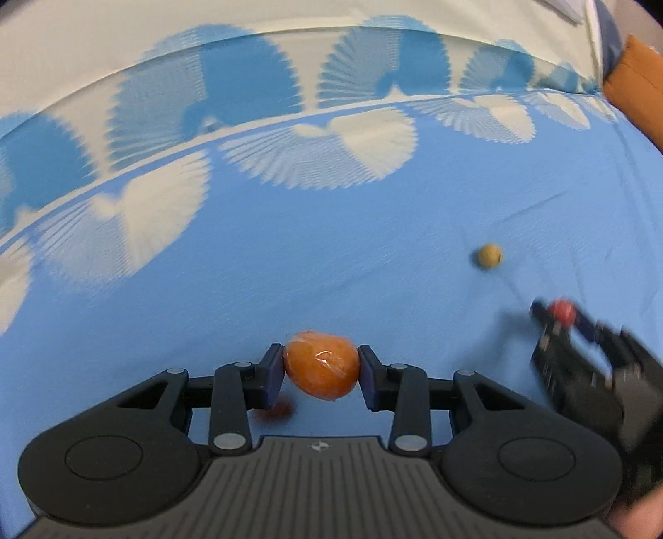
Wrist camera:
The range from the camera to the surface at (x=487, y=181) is 13.7 in.
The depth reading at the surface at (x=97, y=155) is 11.9 in.
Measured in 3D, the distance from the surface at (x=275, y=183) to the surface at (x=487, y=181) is 10.6 in.
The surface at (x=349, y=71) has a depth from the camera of 15.2 in.
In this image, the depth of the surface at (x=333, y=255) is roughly 11.6 in.
